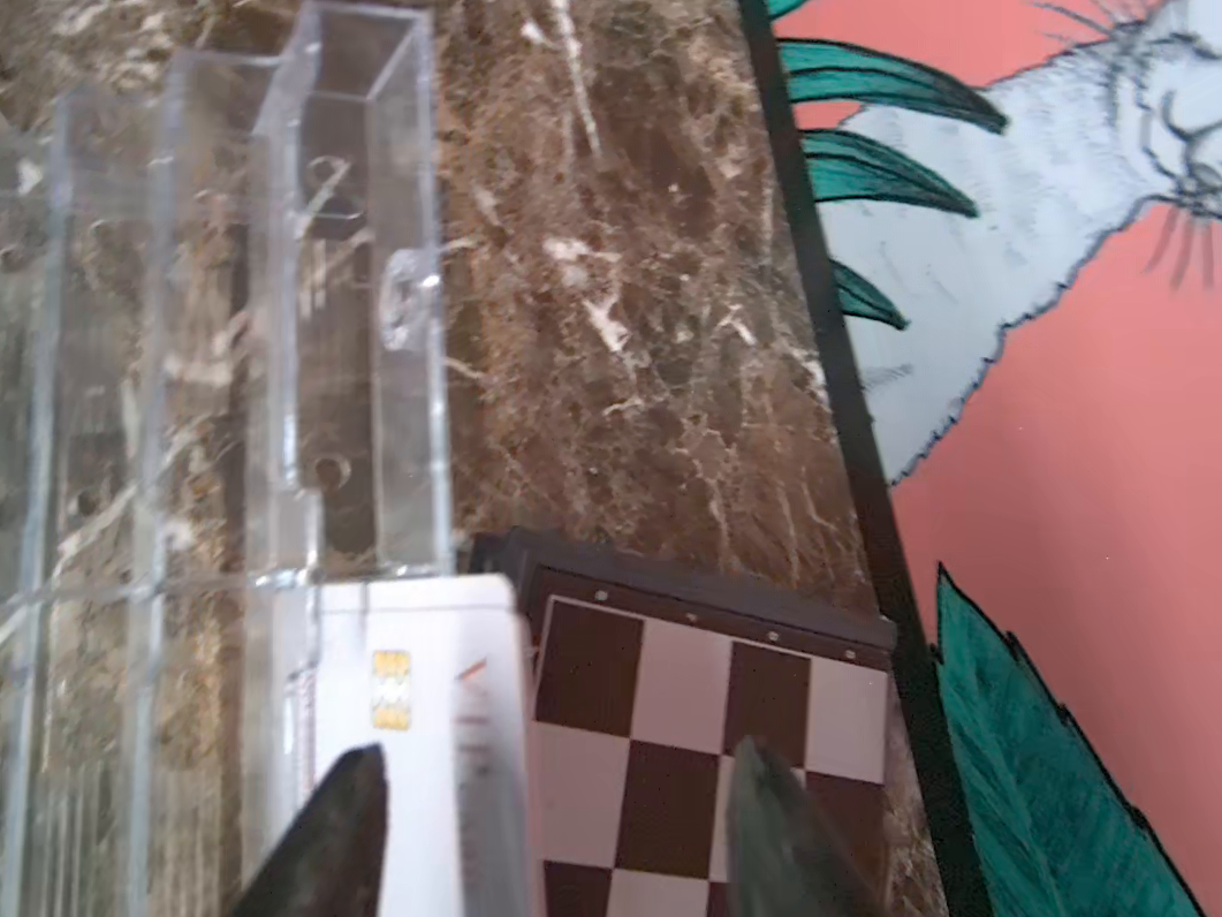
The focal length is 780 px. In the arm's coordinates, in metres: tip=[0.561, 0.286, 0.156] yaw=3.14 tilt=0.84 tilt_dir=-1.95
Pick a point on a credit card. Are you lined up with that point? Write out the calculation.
Credit card: at (411, 681)
Going straight down, the gripper lands at: (479, 755)
Offset right in the image ≈ -0.008 m
Offset up in the image ≈ 0.009 m
Image right, in the arm's axes = (cos(yaw), sin(yaw)) = (cos(3.14), sin(3.14)) = (-1.000, 0.002)
Image up, in the arm's axes = (-sin(yaw), cos(yaw)) = (-0.002, -1.000)
Move = offset right × image right + offset up × image up = -0.008 × (-1.000, 0.002) + 0.009 × (-0.002, -1.000) = (0.008, -0.009) m
Goal = tip + move = (0.561, 0.286) + (0.008, -0.009) = (0.569, 0.277) m
Distance to move = √(0.008² + (-0.009)²) = 0.012 m
Lined up (within 0.02 m)? 0.012 < 0.02, so yes
